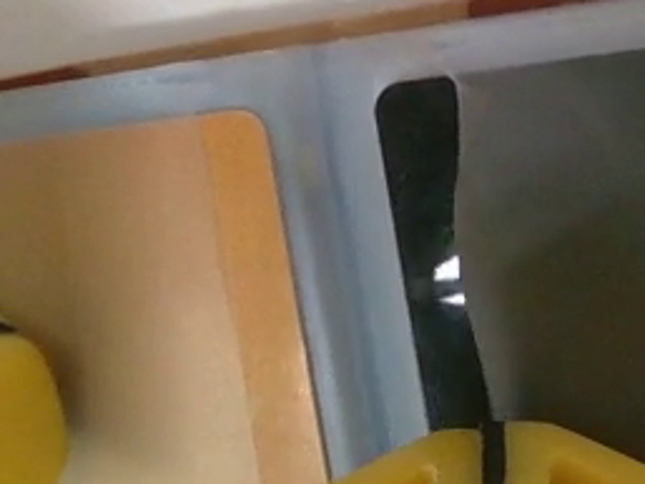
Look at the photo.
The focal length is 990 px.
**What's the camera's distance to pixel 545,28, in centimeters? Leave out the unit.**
9.1

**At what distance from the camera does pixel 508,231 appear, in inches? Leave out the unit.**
3.8

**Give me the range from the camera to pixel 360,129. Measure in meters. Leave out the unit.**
0.098

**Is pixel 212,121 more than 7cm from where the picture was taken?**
yes

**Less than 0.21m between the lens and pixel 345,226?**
yes

